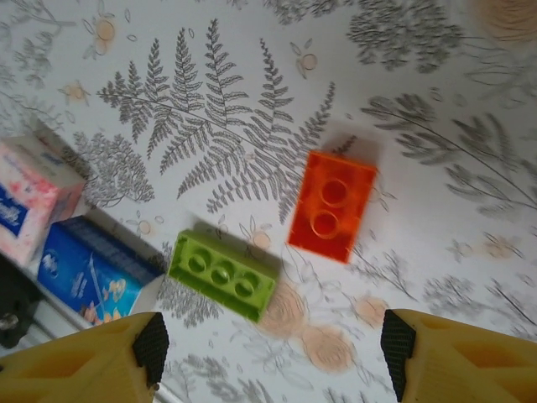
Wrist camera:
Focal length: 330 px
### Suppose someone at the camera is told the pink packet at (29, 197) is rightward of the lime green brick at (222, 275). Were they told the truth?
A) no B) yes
A

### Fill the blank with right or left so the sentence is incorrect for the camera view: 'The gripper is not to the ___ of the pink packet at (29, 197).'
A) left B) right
B

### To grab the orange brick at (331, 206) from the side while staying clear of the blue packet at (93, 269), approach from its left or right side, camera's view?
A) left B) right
B

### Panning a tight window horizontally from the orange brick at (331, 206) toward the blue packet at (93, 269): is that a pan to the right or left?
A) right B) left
B

